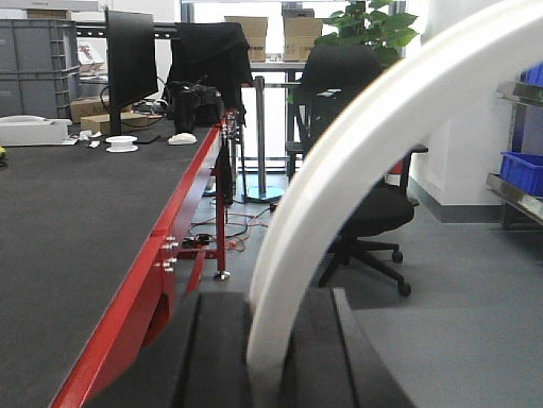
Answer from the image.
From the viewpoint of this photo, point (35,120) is 190 cm away.
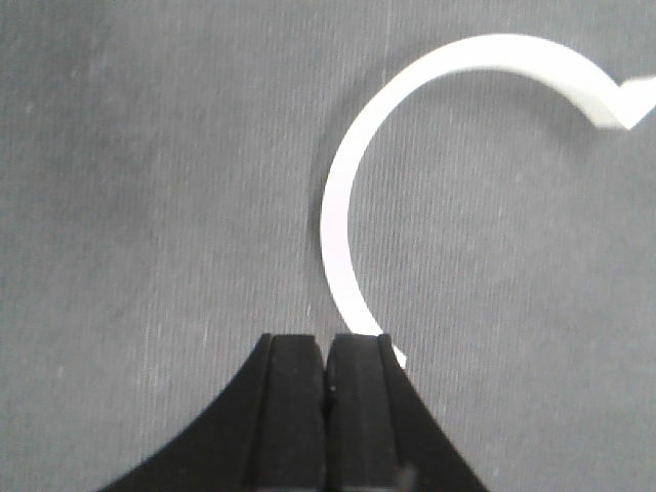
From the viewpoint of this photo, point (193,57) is 22 cm away.
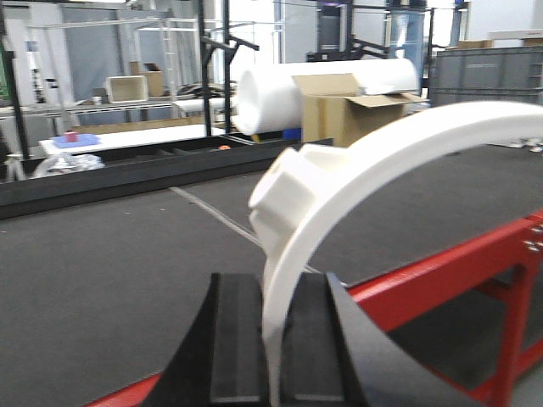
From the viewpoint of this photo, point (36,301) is 78 cm away.
